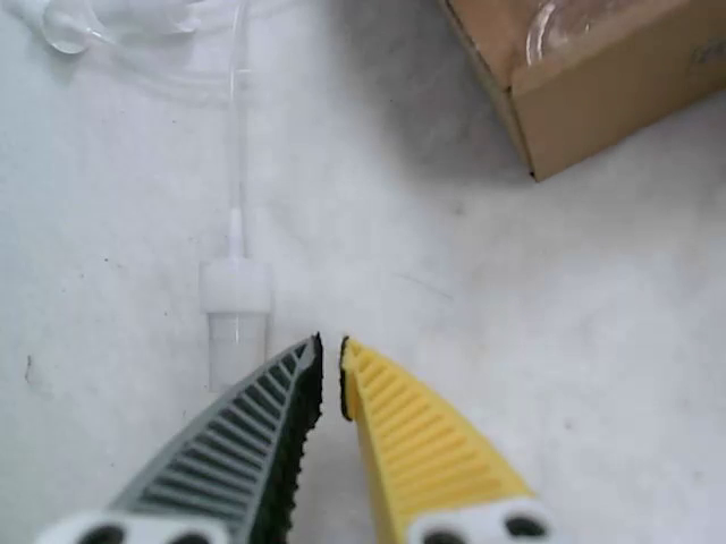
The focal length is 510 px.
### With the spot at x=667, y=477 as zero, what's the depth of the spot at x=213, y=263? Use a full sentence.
The spot at x=213, y=263 is more remote from the camera than the spot at x=667, y=477 by 7.4 cm.

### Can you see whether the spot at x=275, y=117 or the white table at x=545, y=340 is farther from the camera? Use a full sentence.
Comparing how far the spot at x=275, y=117 and the white table at x=545, y=340 are from the camera, the farther is the spot at x=275, y=117.

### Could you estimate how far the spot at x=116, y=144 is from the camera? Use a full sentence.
The depth at the spot at x=116, y=144 is 24.1 cm.

